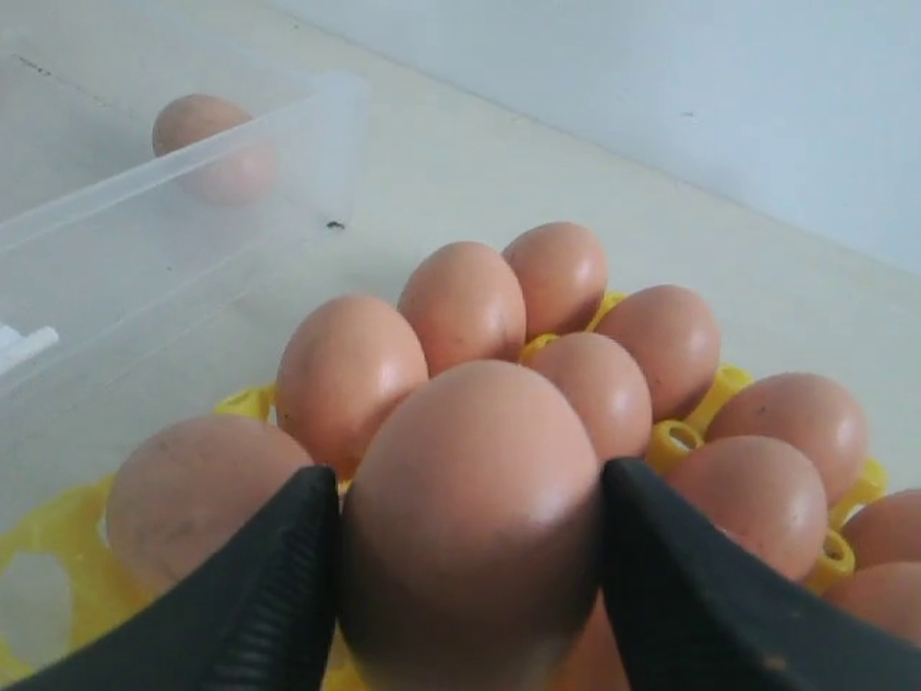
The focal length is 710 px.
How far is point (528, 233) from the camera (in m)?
0.254
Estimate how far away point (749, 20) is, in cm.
40.5
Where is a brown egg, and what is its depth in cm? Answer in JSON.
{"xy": [474, 520], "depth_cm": 9.4}
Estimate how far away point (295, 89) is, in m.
0.293
